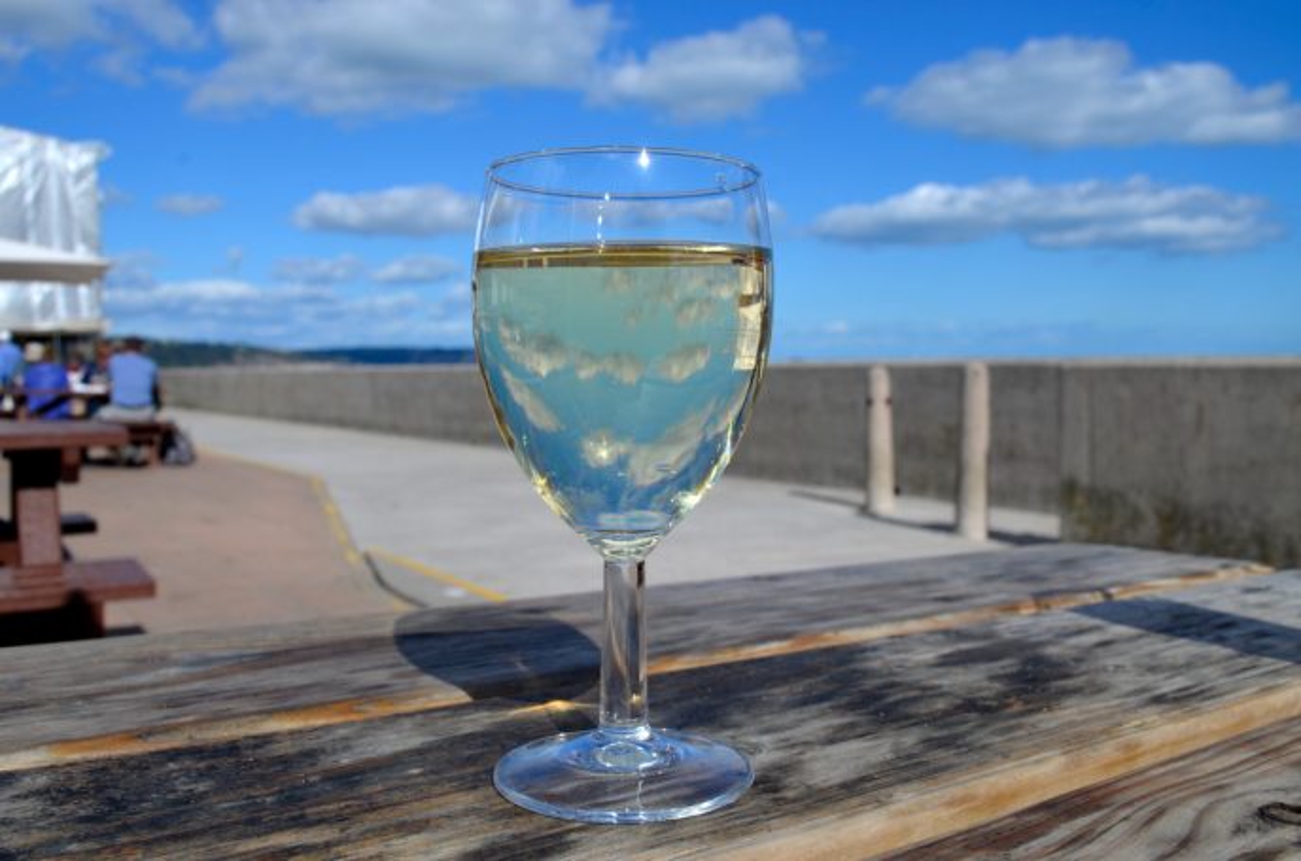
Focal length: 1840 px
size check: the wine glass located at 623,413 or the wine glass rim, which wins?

The wine glass.

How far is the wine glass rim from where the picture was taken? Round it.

Around 17 inches.

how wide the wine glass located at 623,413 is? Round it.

Around 2 inches.

